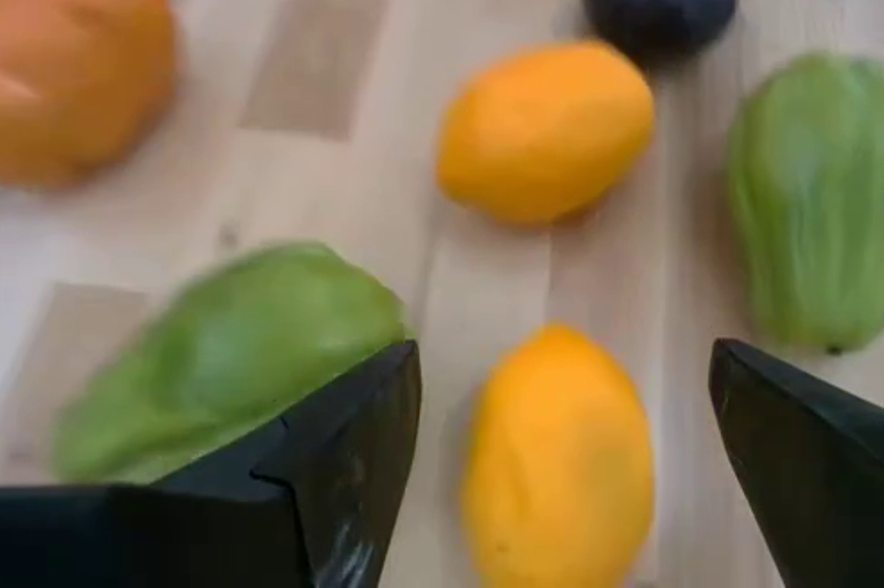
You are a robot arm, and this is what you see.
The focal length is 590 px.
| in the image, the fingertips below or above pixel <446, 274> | Below |
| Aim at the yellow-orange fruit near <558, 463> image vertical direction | Down |
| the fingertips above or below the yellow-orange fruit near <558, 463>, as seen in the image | Above |
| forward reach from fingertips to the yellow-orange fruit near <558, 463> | 25 mm |
